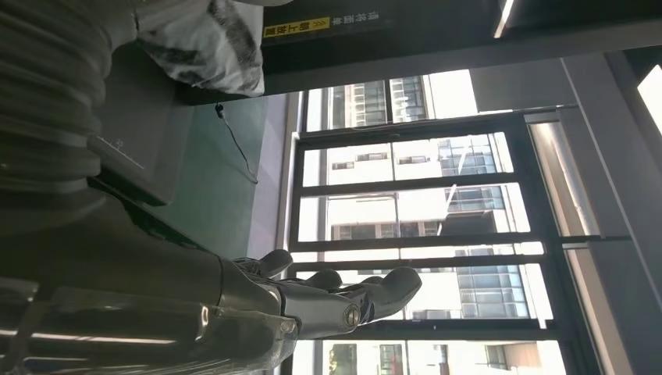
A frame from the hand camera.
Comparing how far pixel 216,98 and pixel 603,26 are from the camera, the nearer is pixel 603,26.
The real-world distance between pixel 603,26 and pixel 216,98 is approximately 399 mm.
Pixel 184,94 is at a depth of 401 mm.
